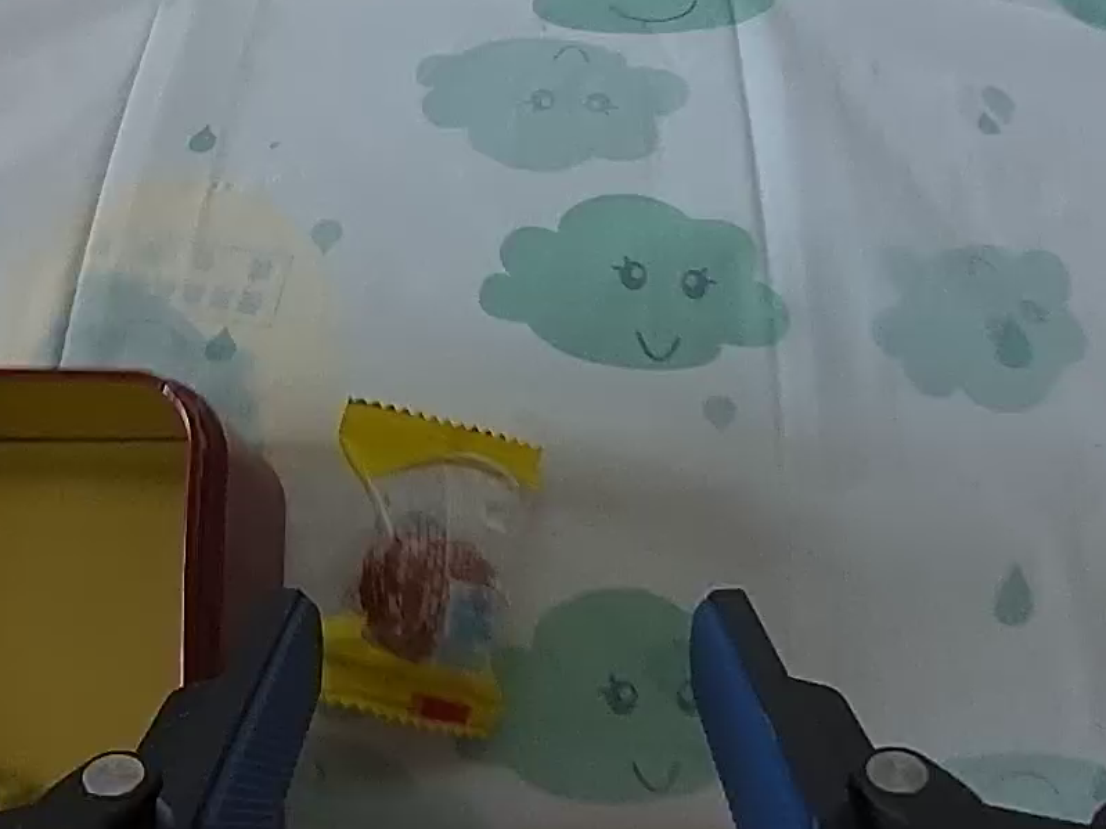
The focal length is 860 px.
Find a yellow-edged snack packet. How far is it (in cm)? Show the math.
Position in the image: (450, 492)
Edge pixels: (394, 720), (445, 421)
Span in pixels = √((445 − 394)² + (720 − 421)²) = 303 px
True span ≈ 5.9 cm
Distance = focal length × true span / span in pixels = 860 × 5.9 / 303 = 16.7 cm
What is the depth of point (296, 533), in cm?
17.5
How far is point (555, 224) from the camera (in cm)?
19.9
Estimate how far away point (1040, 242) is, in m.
0.200
